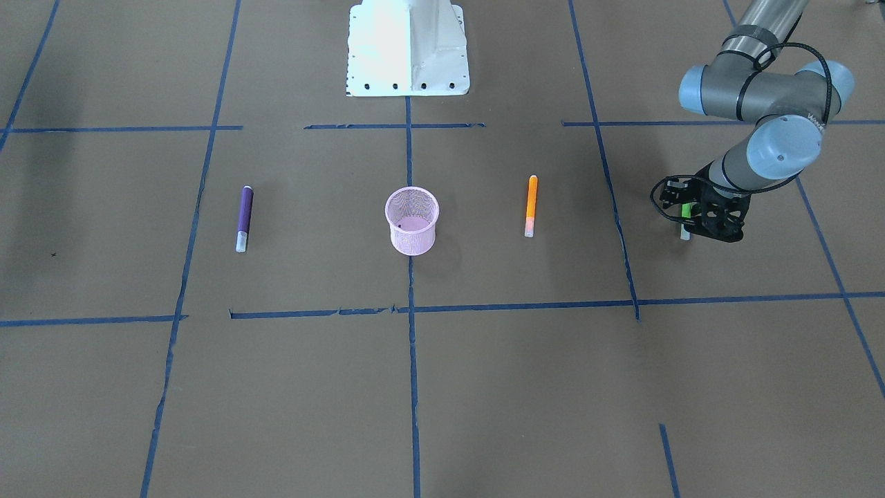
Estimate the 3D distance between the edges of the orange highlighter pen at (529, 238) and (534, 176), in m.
0.13
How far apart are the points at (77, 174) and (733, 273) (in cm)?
125.7
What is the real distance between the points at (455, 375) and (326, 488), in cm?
25.8
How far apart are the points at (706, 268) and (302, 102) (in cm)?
87.2
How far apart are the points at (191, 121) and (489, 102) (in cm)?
61.7
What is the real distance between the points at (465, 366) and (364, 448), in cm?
20.4
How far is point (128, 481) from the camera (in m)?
0.71
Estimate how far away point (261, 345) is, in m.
0.80
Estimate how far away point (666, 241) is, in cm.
91.6
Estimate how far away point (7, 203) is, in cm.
88.2
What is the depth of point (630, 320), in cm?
84.6
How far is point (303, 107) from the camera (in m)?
1.01
